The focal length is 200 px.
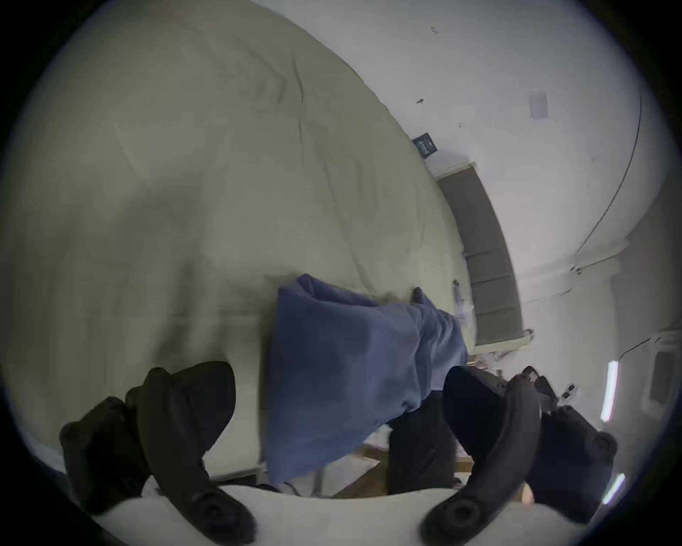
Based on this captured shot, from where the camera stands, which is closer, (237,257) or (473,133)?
(237,257)

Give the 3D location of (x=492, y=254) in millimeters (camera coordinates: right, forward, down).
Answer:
(814, 889, -104)

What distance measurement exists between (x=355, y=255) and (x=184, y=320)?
0.538 ft

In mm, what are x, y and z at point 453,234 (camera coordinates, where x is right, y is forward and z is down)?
(582, 935, -208)

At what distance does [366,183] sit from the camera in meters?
0.270

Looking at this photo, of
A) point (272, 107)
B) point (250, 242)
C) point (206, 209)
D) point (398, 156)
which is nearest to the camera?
point (206, 209)

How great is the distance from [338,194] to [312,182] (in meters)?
0.040

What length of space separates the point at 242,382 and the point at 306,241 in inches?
4.37

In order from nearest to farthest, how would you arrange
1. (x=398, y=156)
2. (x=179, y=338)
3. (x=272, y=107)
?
(x=179, y=338)
(x=272, y=107)
(x=398, y=156)

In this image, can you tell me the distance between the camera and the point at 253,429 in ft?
0.298

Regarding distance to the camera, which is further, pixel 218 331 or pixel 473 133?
pixel 473 133

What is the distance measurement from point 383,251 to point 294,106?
218 millimetres

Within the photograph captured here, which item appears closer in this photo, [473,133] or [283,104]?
[283,104]

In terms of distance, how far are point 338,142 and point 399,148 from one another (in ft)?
1.465

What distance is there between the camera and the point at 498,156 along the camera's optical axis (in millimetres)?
1011

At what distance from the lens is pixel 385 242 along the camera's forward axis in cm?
27.4

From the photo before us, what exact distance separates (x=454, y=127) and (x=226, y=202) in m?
1.383

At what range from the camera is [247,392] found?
97mm

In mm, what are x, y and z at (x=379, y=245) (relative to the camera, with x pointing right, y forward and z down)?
(50, 258, -37)

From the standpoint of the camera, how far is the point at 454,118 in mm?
829

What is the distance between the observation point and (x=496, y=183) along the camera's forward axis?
4.179 feet

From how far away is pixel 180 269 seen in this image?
0.082m

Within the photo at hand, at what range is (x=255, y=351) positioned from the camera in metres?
0.108
